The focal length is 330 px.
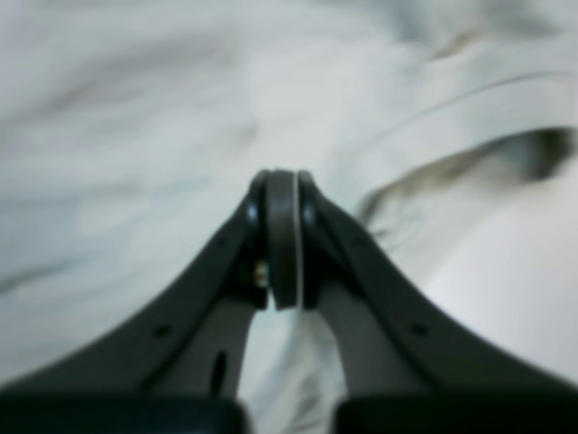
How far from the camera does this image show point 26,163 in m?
0.150

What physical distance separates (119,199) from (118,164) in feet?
0.055

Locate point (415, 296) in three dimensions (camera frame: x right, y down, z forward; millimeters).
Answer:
(26, 16, 66)

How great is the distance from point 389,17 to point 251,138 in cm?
8.1

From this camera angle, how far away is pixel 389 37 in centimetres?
14.9

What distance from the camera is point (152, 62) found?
0.471ft

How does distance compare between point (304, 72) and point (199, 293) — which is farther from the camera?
point (304, 72)

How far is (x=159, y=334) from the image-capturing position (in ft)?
0.190

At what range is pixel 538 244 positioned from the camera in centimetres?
16.7

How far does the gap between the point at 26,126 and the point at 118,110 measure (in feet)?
0.134

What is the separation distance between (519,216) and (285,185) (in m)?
0.135

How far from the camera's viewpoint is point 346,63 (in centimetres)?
15.1

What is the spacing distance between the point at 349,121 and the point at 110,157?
0.367ft

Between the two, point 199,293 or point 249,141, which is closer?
point 199,293

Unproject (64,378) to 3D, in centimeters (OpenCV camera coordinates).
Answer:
(-3.2, 2.3, 4.7)

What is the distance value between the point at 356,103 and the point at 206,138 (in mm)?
72

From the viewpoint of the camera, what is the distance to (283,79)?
0.150 meters

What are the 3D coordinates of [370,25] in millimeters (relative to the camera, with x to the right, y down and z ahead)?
(36, -85, 146)

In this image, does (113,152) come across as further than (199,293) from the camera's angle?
Yes

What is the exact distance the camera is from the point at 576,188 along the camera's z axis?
0.528ft

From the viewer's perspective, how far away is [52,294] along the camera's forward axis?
0.545 feet
